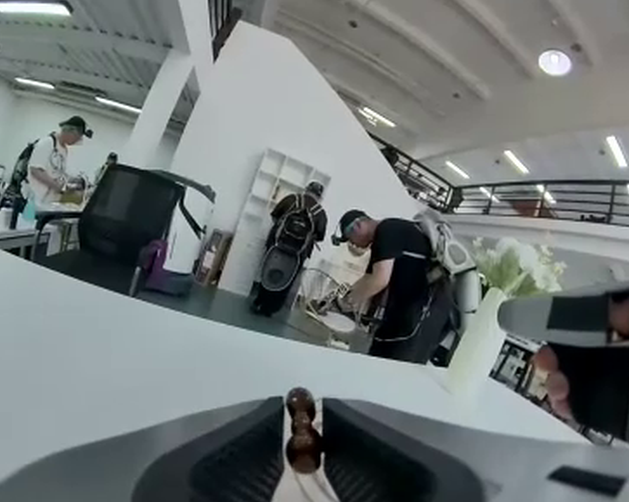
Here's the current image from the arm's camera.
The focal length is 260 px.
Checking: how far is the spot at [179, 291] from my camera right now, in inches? 91.9
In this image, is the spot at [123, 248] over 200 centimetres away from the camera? Nope
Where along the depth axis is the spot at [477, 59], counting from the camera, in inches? 202.2
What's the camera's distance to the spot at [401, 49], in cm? 571.8
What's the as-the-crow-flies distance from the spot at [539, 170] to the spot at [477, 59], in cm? 409.8
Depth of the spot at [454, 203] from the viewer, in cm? 703.6
